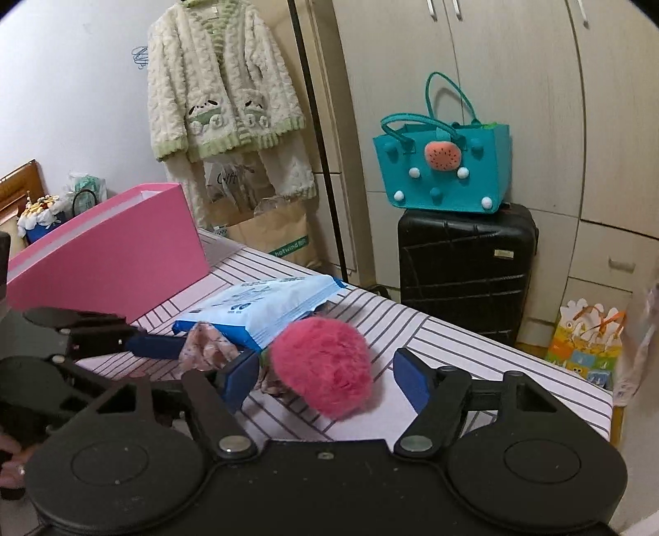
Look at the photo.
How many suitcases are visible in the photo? One suitcase.
Camera-to-pack at <267, 306> range? The camera is separated from the pack at <267, 306> by 17.8 centimeters.
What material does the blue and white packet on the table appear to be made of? Flexible plastic.
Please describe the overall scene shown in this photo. A black gripper is positioned in front of a table with a striped cover, which holds a fluffy pink ball, a blue and white plastic packet, a crumpled piece of fabric and a pink box. Behind the table, a pale fleecy jacket hangs near light-coloured cupboards. A teal bag rests on top of a black suitcase to the right.
